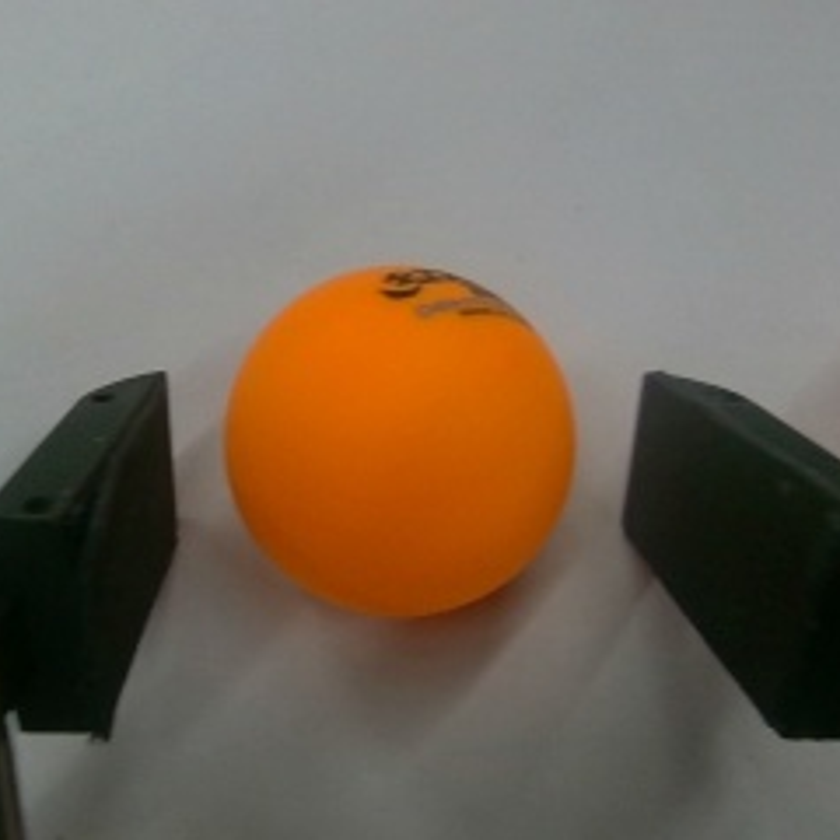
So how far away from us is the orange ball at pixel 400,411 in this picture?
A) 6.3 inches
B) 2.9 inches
B
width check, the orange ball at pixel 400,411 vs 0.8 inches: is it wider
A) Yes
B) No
A
